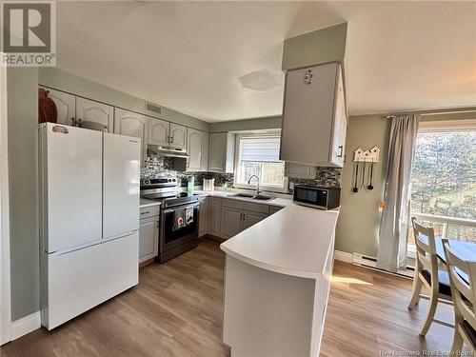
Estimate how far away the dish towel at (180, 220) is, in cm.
297.9
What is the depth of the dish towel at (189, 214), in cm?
317.0
